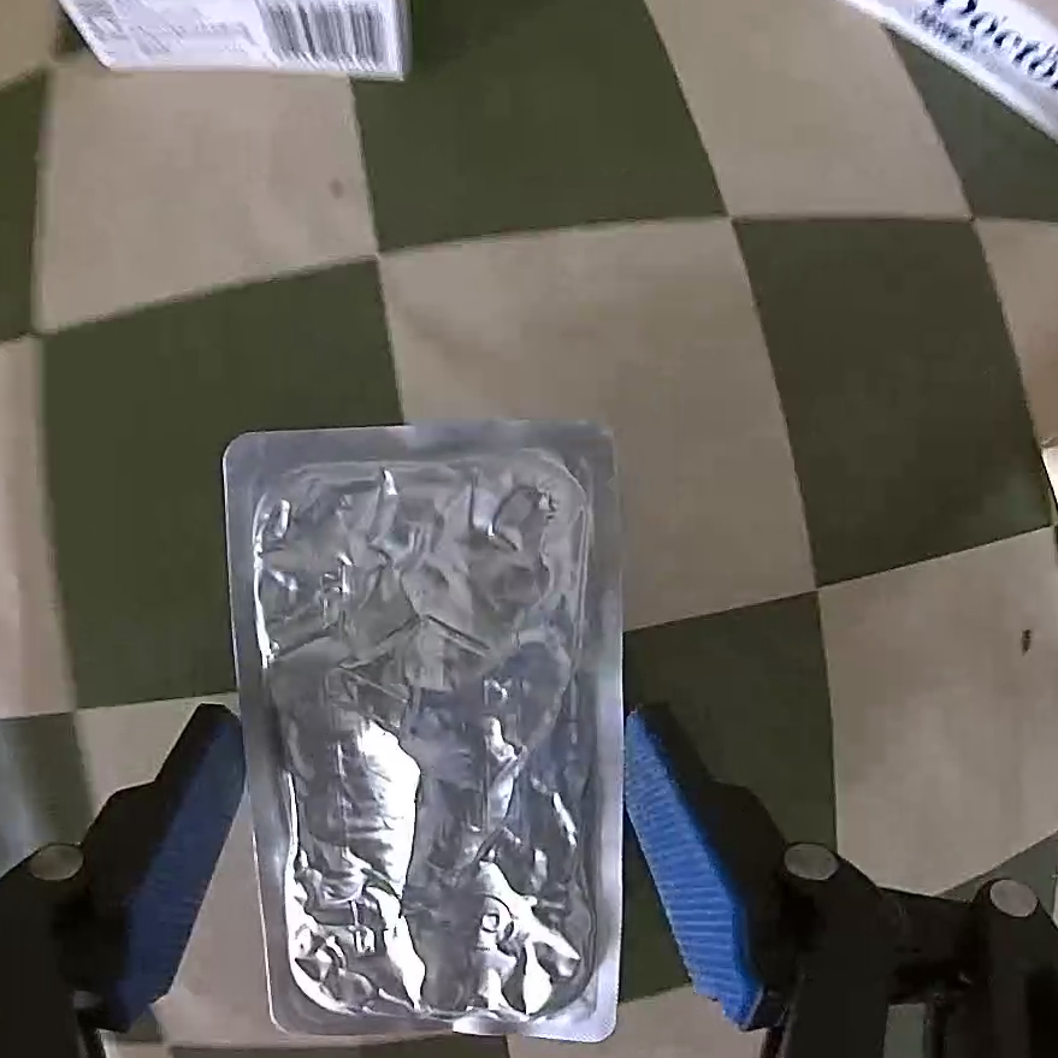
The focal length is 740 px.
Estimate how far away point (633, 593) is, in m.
0.125
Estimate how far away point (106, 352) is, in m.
0.130
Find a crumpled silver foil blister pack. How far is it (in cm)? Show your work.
Pixel: (431, 730)
Edges: (243, 742), (622, 728)
Size in the image = sqrt((622 - 243)^2 + (742 - 728)^2) = 379 px
True size ≈ 6.0 cm
Depth = focal length * true size / size in the image = 740 * 6.0 / 379 = 11.7 cm
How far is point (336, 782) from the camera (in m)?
0.109
